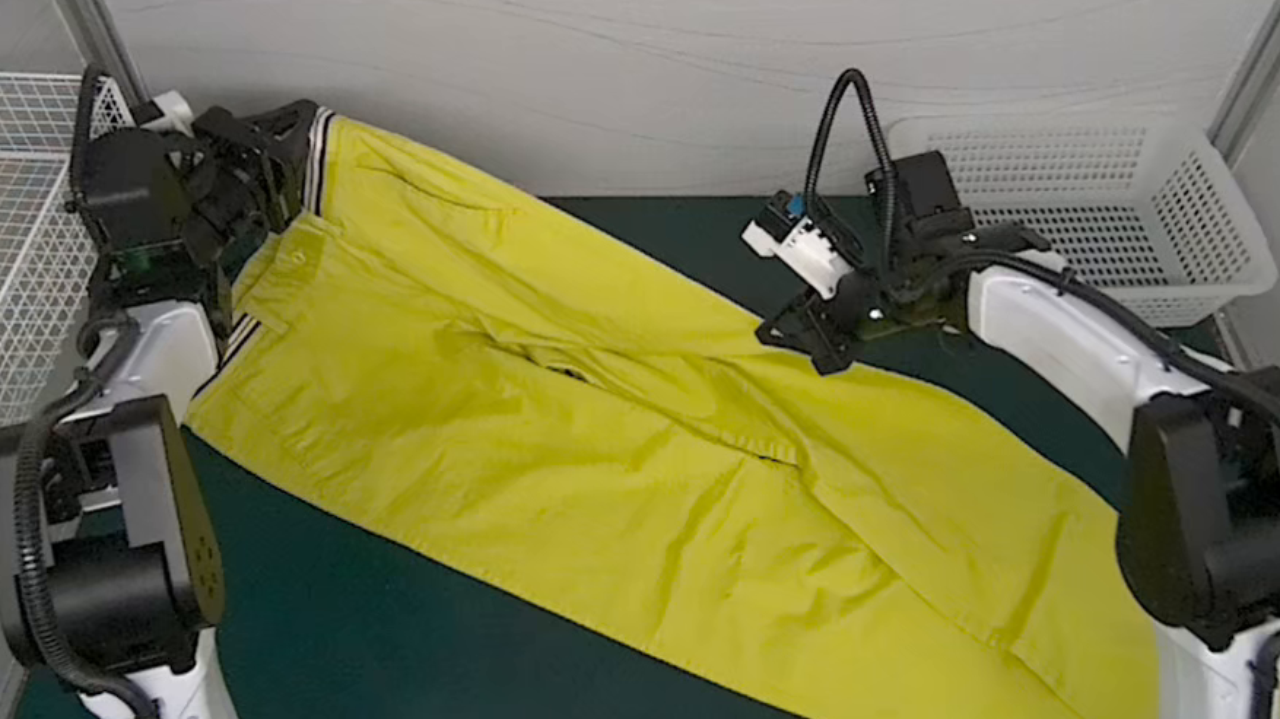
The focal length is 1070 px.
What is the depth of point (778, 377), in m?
1.062
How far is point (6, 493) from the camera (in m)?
0.530
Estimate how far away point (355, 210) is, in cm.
93.7
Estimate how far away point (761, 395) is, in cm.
103.0
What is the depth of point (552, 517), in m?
0.984
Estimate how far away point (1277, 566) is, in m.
0.562
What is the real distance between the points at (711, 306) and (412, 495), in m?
0.331
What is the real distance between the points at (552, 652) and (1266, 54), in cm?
91.9
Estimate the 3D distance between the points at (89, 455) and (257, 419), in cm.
48.3
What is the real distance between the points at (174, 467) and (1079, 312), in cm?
52.7
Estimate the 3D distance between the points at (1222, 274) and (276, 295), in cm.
95.9
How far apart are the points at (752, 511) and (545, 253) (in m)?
0.305
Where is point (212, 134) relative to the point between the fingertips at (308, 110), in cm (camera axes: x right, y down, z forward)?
-4.4, 3.6, -9.3
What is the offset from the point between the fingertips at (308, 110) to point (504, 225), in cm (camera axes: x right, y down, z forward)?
16.5, 9.7, 1.3
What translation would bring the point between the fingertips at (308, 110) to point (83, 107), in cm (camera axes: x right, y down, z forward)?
-10.0, 2.9, -17.2
